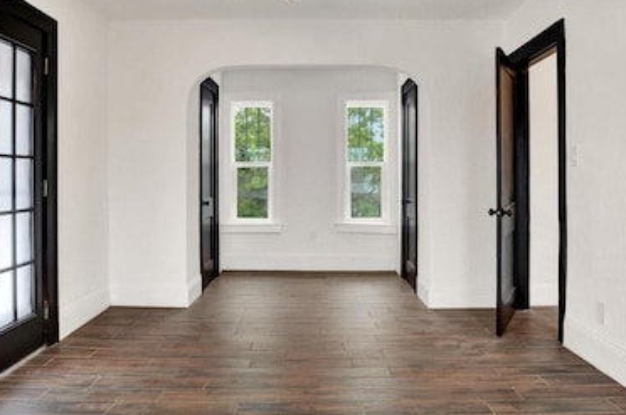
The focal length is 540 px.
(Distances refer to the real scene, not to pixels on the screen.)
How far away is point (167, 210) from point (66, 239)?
102 cm

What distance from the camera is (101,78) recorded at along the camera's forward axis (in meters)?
4.54

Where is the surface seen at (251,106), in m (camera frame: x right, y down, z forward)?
(-0.75, -1.24, 6.57)

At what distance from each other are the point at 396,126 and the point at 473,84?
1756 mm

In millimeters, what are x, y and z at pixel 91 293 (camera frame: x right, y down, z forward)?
(-1789, 686, 4398)

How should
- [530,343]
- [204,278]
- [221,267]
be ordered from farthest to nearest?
[221,267] > [204,278] > [530,343]

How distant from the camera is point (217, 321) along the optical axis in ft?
14.2

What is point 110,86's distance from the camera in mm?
4693

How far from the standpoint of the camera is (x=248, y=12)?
14.4 feet

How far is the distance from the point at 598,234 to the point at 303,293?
9.40ft

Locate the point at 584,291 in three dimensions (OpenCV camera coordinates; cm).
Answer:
(169, 52, 346)

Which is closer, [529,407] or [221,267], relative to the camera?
[529,407]

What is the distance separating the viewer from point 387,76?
644cm

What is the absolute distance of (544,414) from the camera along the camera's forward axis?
2.70m

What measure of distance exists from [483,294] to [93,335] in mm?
3203

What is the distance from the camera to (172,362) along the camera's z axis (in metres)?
3.40

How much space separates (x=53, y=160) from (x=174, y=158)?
48.0 inches

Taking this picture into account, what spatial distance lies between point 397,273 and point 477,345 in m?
2.71

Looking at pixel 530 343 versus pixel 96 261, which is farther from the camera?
pixel 96 261

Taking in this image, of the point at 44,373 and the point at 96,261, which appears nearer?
the point at 44,373

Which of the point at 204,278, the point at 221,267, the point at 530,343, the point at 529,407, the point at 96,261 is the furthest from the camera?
the point at 221,267

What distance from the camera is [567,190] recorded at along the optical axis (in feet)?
11.8

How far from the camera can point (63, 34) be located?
3.78 meters
